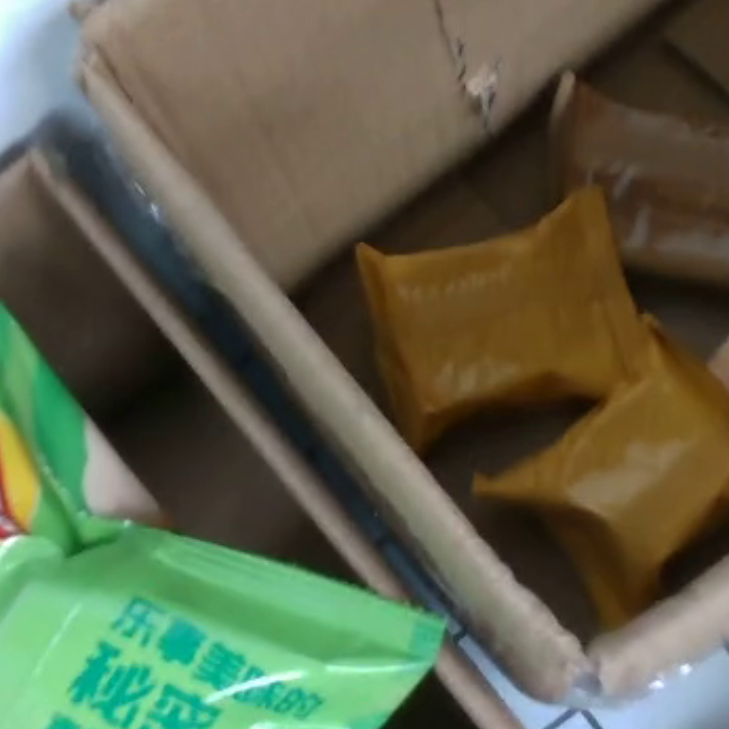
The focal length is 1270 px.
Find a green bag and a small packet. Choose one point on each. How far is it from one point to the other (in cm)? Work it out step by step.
Green bag: pixel (55, 692), depth ≈ 25.7 cm
Small packet: pixel (515, 319), depth ≈ 38.2 cm
Offset across the image ≈ 13.2 cm
Depth offset = 38.2 − 25.7 = 12.5 cm
Total distance = √(offset across the image² + depth offset²) = √(13.2² + 12.5²) = 18.2 cm
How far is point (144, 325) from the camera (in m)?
0.381
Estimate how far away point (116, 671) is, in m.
0.255
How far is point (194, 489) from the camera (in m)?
0.424
